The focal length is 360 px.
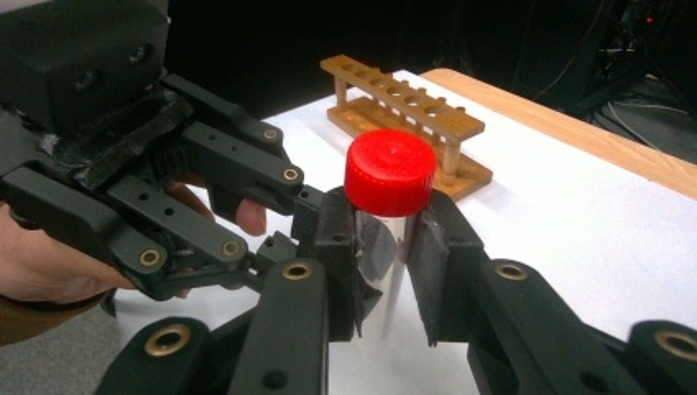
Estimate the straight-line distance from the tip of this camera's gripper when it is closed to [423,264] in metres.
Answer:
0.03

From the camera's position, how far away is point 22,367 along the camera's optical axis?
96.2 centimetres

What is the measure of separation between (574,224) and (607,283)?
0.07 metres

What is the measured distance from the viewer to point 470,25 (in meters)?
1.48

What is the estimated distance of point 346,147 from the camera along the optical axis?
46.1cm

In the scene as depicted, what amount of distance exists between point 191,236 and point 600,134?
53.5 cm

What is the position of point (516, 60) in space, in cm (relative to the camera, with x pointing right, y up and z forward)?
(67.0, 54.3, 140.9)

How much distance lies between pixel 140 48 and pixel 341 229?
98mm

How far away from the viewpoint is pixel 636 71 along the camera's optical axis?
164.9cm

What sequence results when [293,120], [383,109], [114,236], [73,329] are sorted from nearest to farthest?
[114,236]
[383,109]
[293,120]
[73,329]

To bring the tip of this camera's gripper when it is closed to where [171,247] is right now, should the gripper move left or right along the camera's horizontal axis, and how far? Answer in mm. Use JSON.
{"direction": "left", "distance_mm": 64}

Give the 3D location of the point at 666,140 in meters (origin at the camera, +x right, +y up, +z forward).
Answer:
(1.284, 0.227, 1.429)

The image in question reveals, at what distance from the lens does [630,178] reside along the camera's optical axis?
372mm

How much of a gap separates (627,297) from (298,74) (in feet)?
3.52

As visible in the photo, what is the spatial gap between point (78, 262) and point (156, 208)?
4.7 cm

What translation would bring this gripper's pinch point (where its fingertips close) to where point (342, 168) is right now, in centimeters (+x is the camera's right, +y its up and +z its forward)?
(-1.5, 4.0, 31.5)

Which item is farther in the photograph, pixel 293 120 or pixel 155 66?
pixel 293 120

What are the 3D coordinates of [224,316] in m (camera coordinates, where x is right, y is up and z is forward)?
(-0.100, -0.097, 0.288)

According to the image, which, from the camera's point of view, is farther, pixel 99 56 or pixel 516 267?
pixel 99 56

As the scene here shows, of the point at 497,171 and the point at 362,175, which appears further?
the point at 497,171

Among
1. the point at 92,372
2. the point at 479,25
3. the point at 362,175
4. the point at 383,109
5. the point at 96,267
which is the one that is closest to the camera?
the point at 362,175

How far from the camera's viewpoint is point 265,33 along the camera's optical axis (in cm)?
102.7

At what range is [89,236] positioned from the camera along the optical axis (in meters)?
0.10

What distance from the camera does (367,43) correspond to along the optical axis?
132.6cm

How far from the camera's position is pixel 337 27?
1.20 metres

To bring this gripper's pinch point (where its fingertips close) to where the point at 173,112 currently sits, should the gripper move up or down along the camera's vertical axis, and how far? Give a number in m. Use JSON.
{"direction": "up", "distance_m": 0.038}

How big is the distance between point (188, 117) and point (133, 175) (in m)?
0.03
